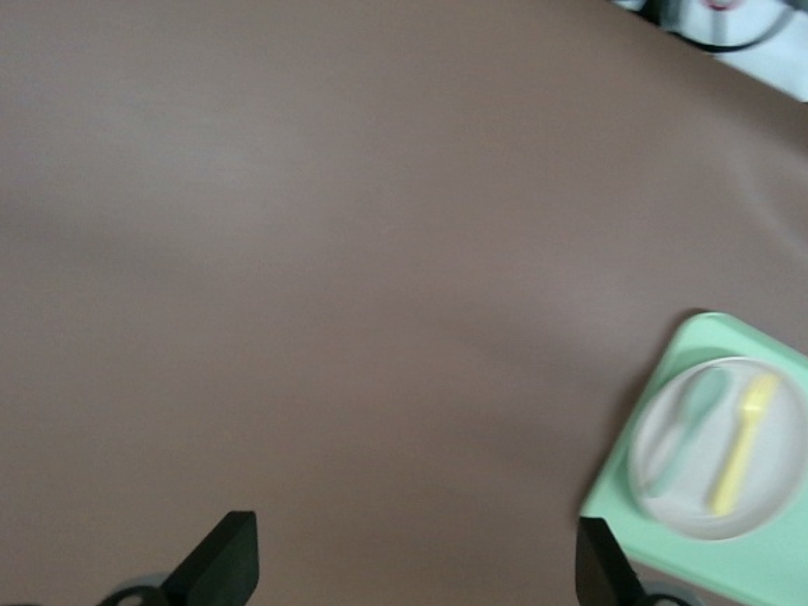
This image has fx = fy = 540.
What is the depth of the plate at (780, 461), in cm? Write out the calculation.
True size ~ 19.2 cm
Opposite edges: (673, 529), (771, 366)
Apparent size = sqrt((771 - 673)**2 + (529 - 366)**2) = 190 px
Depth = focal length * true size / apparent size = 540 * 19.2 / 190 = 54.6 cm
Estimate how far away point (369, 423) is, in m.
0.52
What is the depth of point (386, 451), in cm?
52.2
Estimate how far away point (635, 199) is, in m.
0.51
